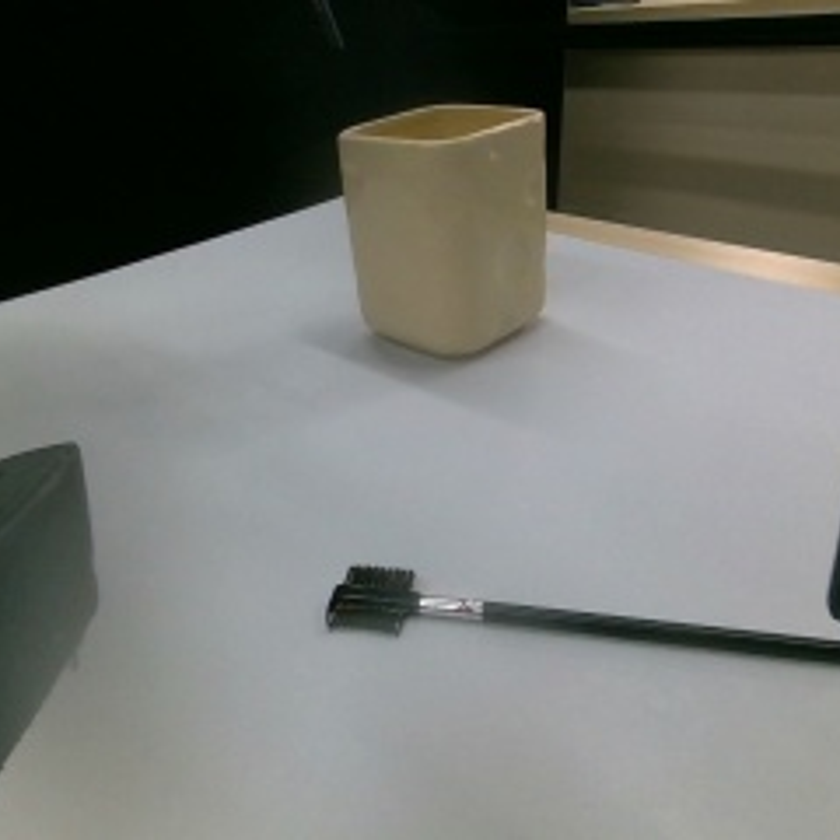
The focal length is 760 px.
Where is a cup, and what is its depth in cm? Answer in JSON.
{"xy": [446, 162], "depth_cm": 33.3}
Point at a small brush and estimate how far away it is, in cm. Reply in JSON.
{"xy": [372, 603], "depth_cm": 24.2}
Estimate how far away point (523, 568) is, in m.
0.25
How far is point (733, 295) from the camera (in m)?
0.42
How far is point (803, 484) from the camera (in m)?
0.27
